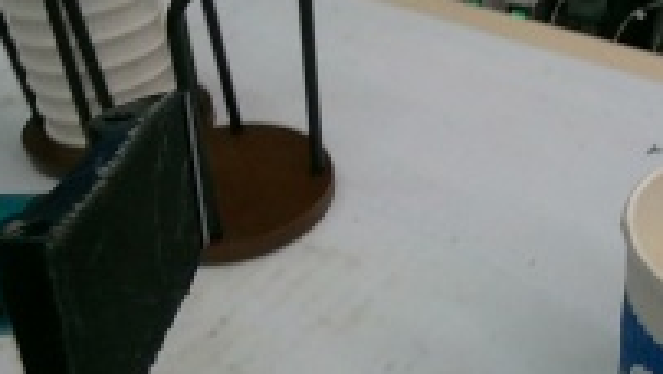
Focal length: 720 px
Compared with the surface at <500, 172>, is the surface at <457, 329> farther from the camera? Reply YES or NO. -> NO
Which lies at the greater depth: the surface at <251, 54> or the surface at <267, 241>? -> surface at <251, 54>
Looking at this photo, what's the depth of the surface at <474, 34> in inches? -> 19.8
How far from the camera would you say the surface at <277, 155> is in inches? -> 14.9
